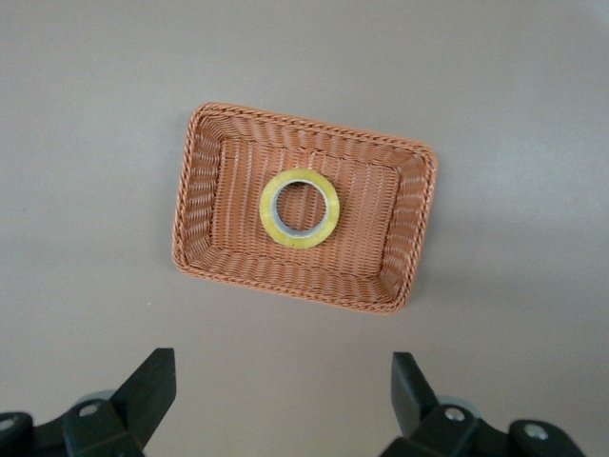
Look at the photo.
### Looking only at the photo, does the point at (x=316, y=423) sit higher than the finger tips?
no

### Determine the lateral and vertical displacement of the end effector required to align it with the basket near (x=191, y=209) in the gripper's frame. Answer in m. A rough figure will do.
0.16 meters to the left, 0.06 meters up

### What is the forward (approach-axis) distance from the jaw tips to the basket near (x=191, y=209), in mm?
377 millimeters

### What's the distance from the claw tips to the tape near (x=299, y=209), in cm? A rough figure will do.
42 centimeters

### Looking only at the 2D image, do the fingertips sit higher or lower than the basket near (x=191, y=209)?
lower

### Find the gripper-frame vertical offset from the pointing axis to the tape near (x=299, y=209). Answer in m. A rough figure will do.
0.06 meters up

